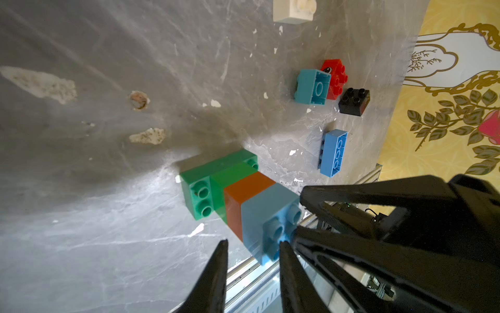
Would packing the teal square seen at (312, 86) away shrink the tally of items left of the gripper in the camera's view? no
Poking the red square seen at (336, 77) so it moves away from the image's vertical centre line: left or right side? left
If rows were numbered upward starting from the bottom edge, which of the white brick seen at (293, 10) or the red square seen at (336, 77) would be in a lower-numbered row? the red square
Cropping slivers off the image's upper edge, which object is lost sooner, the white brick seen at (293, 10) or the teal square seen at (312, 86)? the white brick
